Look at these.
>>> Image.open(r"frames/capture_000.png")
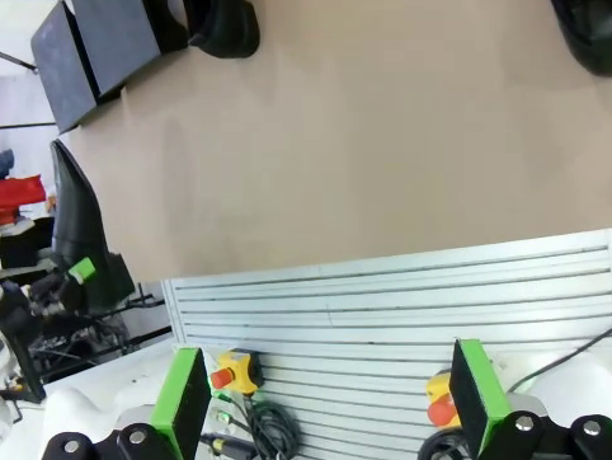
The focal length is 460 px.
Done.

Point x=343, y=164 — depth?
~0.568 m
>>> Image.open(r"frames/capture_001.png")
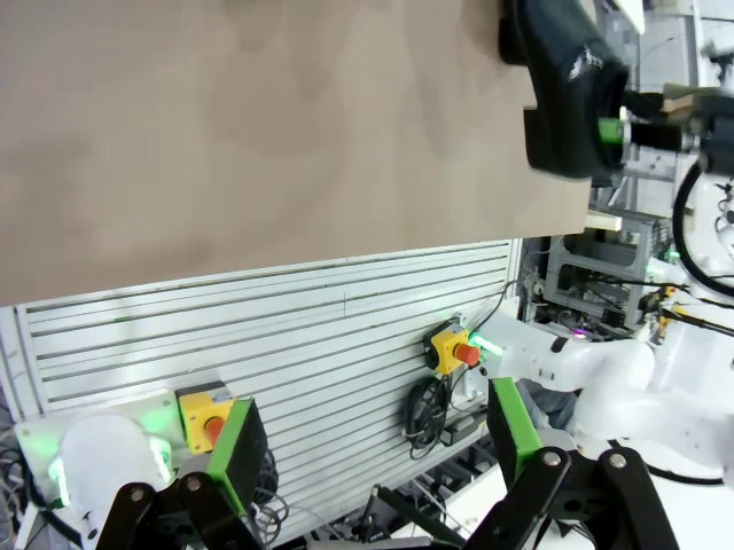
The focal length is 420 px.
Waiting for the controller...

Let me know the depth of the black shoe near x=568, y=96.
~0.331 m
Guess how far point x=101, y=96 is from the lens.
~0.270 m
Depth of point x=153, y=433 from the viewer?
~0.496 m
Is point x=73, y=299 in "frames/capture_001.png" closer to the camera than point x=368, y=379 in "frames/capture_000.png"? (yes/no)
yes
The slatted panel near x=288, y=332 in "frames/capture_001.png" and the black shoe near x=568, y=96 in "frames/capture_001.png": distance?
~0.494 m
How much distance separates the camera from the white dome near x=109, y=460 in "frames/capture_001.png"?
~0.385 m
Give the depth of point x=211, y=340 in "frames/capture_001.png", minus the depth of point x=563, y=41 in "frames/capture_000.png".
0.169 m
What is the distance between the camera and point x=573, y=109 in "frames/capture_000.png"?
~0.385 m
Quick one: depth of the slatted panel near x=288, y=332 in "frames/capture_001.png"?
~0.625 m
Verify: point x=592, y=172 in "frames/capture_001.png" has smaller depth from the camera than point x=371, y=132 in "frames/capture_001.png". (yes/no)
yes
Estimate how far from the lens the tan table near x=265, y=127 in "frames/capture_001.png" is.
~0.376 m
